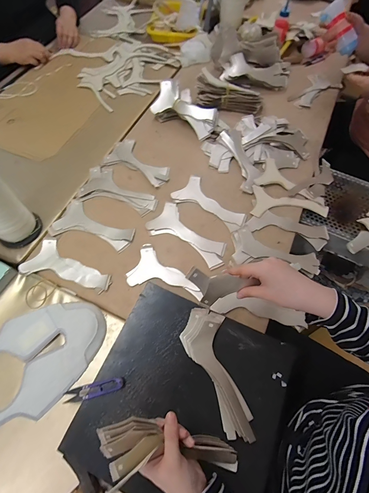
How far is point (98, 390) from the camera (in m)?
0.425
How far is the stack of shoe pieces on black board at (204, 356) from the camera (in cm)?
43.8
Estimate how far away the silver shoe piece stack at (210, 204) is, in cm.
63.0
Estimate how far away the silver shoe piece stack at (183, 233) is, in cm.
59.2
